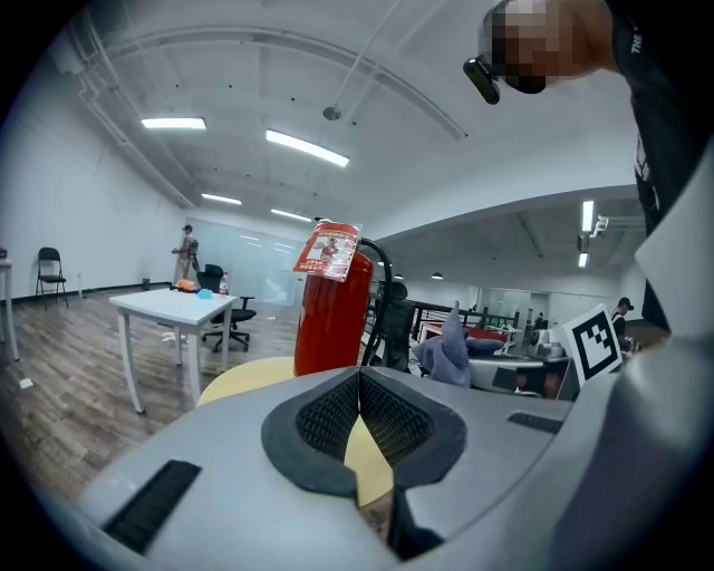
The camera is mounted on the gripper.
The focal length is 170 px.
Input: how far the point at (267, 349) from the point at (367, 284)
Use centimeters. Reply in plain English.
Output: Straight-line distance, the point at (267, 349) to the point at (367, 284): 237 centimetres.
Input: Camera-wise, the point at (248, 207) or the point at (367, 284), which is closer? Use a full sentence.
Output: Between the point at (248, 207) and the point at (367, 284), the lens is nearest to the point at (367, 284).
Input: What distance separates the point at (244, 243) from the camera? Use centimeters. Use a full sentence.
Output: In this image, the depth of the point at (244, 243) is roughly 509 centimetres.
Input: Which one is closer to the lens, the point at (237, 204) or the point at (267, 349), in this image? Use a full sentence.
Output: Comparing how far the point at (237, 204) and the point at (267, 349) are from the camera, the nearer is the point at (267, 349).
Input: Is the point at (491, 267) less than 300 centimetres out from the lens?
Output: No.
